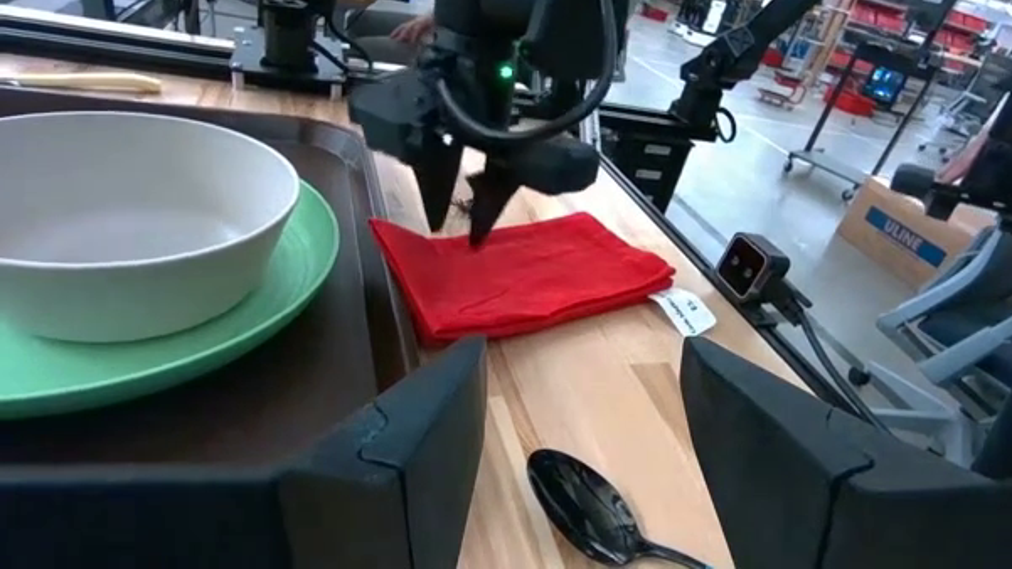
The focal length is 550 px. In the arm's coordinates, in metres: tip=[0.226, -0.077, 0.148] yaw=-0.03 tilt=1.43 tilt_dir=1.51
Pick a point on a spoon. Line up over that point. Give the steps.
Spoon: pixel (585, 507)
Where the gripper would land: below the image
Error right in the image ~ 0.038 m
Error up in the image ~ 0.079 m
Image right, in the arm's axes = (cos(yaw), sin(yaw)) = (cos(-0.03), sin(-0.03)) = (1.000, -0.030)
Image up, in the arm's axes = (-sin(yaw), cos(yaw)) = (0.030, 1.000)
Move = error right * image right + error up * image up = 0.038 * (1.000, -0.030) + 0.079 * (0.030, 1.000) = (0.040, 0.078) m
Goal = tip + move = (0.226, -0.077) + (0.040, 0.078) = (0.266, 0.001) m
Distance to move = sqrt(0.040**2 + 0.078**2) = 0.088 m
Lined up before moving (within 0.02 m)? 0.088 >= 0.02, so no
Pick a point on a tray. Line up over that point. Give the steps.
Tray: pixel (275, 399)
Where the gripper would land: below the image
Error right in the image ~ -0.121 m
Error up in the image ~ 0.125 m
Image right, in the arm's axes = (cos(yaw), sin(yaw)) = (cos(-0.03), sin(-0.03)) = (1.000, -0.030)
Image up, in the arm's axes = (-sin(yaw), cos(yaw)) = (0.030, 1.000)
Move = error right * image right + error up * image up = -0.121 * (1.000, -0.030) + 0.125 * (0.030, 1.000) = (-0.117, 0.129) m
Goal = tip + move = (0.226, -0.077) + (-0.117, 0.129) = (0.109, 0.052) m
Distance to move = sqrt((-0.117)**2 + 0.129**2) = 0.174 m
Lined up before moving (within 0.02 m)? 0.174 >= 0.02, so no
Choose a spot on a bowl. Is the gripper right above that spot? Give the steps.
Bowl: pixel (147, 197)
Where the gripper would land: below the image
Error right in the image ~ -0.253 m
Error up in the image ~ 0.245 m
Image right, in the arm's axes = (cos(yaw), sin(yaw)) = (cos(-0.03), sin(-0.03)) = (1.000, -0.030)
Image up, in the arm's axes = (-sin(yaw), cos(yaw)) = (0.030, 1.000)
Move = error right * image right + error up * image up = -0.253 * (1.000, -0.030) + 0.245 * (0.030, 1.000) = (-0.246, 0.253) m
Goal = tip + move = (0.226, -0.077) + (-0.246, 0.253) = (-0.020, 0.176) m
Distance to move = sqrt((-0.246)**2 + 0.253**2) = 0.353 m
Lined up (within 0.02 m)? 0.353 >= 0.02, so no
